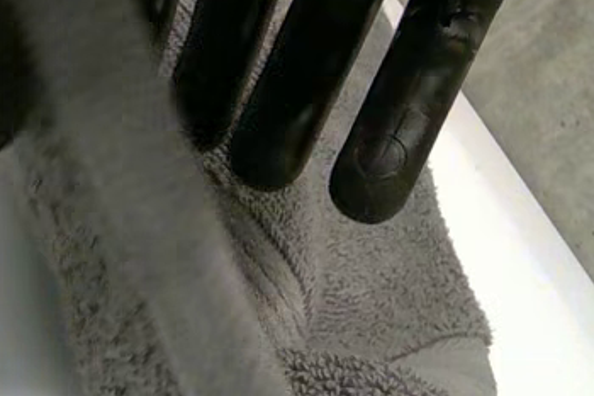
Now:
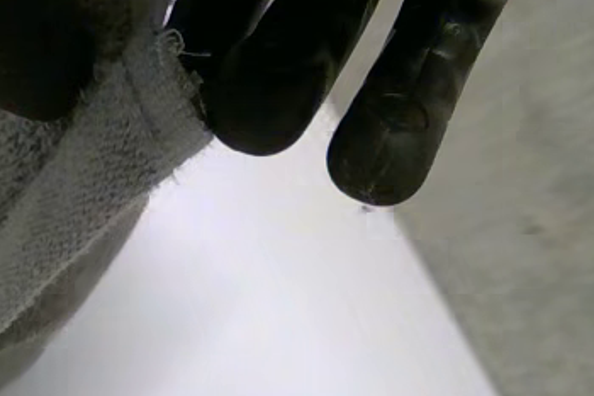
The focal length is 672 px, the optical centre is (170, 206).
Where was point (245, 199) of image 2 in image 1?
[556, 383]
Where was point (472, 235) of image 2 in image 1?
out of view
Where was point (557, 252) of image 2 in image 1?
out of view
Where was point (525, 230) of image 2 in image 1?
out of view
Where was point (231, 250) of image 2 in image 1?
out of view
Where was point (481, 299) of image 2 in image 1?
out of view
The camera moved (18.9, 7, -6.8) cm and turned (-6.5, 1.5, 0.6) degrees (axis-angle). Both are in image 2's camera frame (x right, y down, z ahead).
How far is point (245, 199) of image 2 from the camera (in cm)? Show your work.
Match in image 1: (556, 383)
Lens distortion: small
Without the rotation = (556, 383) rotated by (6.5, -1.5, -0.6) degrees = (526, 298)
Shift in x = 526 - 245 = 281 px
Pixels from centre = 526 - 170 = 356 px
Depth = (focal length * move right - pixels from centre * move ahead) / shift = (672 * 18.9 - 356 * (-6.8)) / 281 = (12700.8 - (-2420.8)) / 281 = 15121.6 / 281 = 53.8 cm
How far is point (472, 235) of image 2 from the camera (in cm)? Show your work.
Match in image 1: out of view, so can't triangulate
Depth ≈ 63.1 cm
